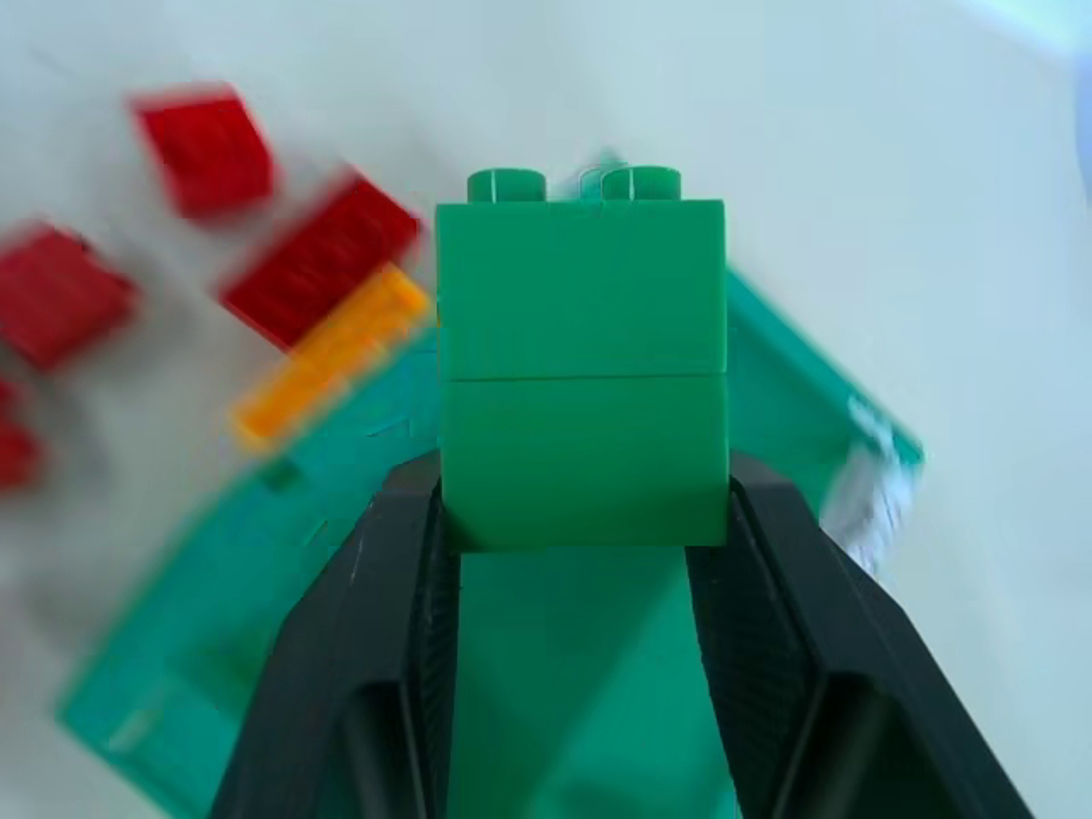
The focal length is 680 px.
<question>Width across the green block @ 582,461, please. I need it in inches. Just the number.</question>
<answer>0.7</answer>
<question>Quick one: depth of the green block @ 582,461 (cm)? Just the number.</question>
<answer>7.6</answer>
